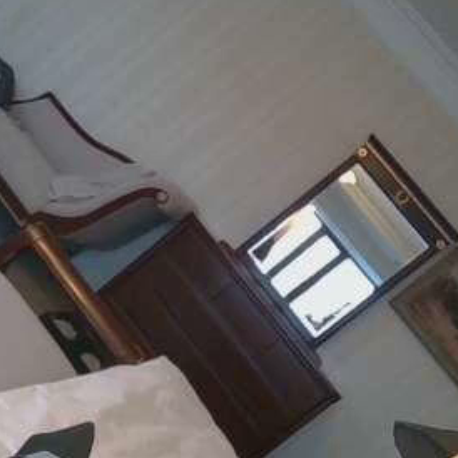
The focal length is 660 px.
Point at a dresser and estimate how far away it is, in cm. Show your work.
Position in the image: (186, 296)
Edges: (147, 251), (299, 428)
Span in the image = √((299 - 147)² + (428 - 251)²) = 233 px
Actual span ≈ 113.5 cm
Depth = focal length × actual span / span in the image = 660 × 113.5 / 233 = 321.5 cm
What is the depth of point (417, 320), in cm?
355.8
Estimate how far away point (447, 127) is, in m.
3.575
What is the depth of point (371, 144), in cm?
356.2
